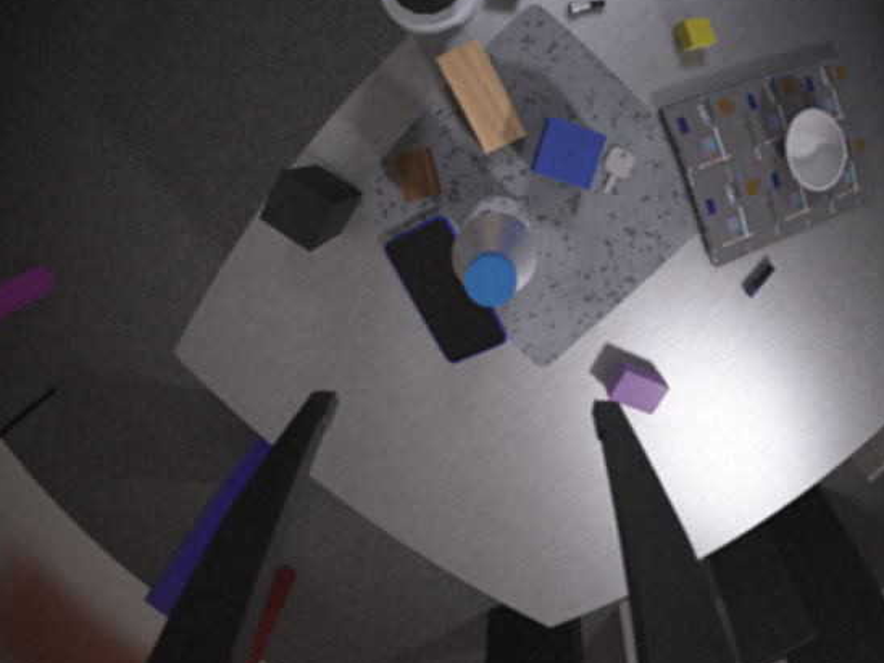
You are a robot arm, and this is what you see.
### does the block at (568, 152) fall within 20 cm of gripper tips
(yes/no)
No.

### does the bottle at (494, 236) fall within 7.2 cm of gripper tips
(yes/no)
No.

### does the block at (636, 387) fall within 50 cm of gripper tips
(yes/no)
Yes.

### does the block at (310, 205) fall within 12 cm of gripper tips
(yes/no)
No.

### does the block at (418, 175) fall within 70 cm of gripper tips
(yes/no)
Yes.

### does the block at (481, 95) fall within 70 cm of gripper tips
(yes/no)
Yes.

